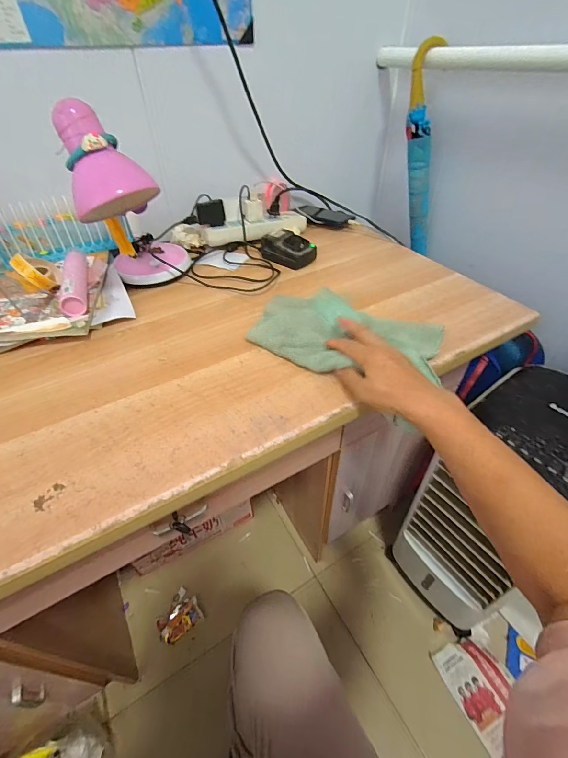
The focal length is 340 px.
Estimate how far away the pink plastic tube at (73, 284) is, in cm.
55.2
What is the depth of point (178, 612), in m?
0.836
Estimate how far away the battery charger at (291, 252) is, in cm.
67.5
